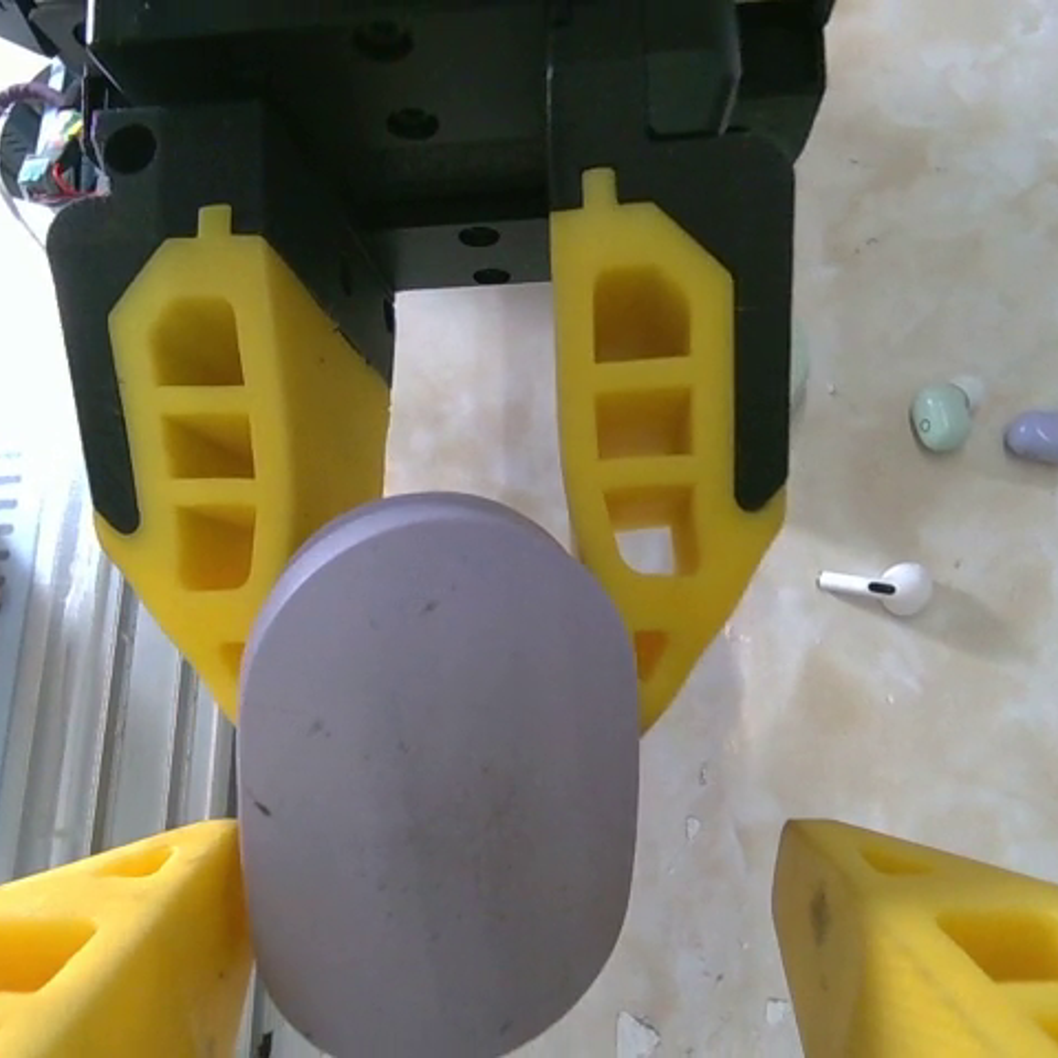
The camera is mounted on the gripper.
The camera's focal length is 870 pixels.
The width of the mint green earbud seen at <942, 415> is 2 centimeters.
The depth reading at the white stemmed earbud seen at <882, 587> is 26 centimeters.
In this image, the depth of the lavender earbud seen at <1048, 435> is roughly 26 centimeters.
